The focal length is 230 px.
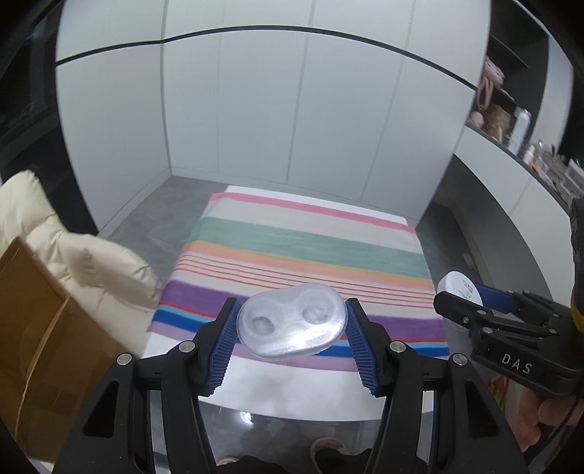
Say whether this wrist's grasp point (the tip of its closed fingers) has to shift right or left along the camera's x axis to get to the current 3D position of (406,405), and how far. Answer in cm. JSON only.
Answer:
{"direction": "right", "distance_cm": 3.4}

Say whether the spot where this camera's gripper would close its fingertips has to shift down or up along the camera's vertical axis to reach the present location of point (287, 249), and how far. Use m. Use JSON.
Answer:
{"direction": "up", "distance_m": 0.029}

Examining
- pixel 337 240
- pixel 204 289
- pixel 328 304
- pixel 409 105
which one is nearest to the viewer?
pixel 328 304

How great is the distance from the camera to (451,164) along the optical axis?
146.1 centimetres

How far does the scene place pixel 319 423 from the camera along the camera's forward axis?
57.8cm

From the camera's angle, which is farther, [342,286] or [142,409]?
[342,286]

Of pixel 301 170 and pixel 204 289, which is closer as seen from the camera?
pixel 204 289

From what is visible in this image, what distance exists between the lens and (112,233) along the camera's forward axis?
101.9cm

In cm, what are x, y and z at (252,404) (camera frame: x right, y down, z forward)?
(-5.4, 22.7, 26.0)

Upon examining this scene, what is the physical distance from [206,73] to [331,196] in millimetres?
1077

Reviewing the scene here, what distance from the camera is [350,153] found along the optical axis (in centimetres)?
113.2

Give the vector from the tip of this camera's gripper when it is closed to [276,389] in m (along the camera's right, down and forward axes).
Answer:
(-0.021, 0.176, 0.151)

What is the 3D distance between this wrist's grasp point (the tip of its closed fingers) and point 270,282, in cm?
28.8

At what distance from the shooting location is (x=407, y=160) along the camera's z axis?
1.065m

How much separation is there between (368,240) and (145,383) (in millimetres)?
538

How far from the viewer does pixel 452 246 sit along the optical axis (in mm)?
1315

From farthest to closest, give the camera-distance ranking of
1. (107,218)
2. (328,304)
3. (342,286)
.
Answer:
(107,218), (342,286), (328,304)

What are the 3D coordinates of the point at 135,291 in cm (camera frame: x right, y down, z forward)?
(-29.4, 8.7, 34.7)

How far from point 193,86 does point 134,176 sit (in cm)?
65.5

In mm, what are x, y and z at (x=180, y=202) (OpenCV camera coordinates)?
(-684, -274, 1268)

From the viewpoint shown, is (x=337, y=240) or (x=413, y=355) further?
(x=337, y=240)

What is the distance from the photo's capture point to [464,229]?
1461 mm

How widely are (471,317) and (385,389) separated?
10.3 centimetres

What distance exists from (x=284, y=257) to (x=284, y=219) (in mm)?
125

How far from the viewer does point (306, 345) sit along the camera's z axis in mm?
105

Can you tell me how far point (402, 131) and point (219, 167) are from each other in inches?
44.89

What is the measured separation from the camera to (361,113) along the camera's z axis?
958mm
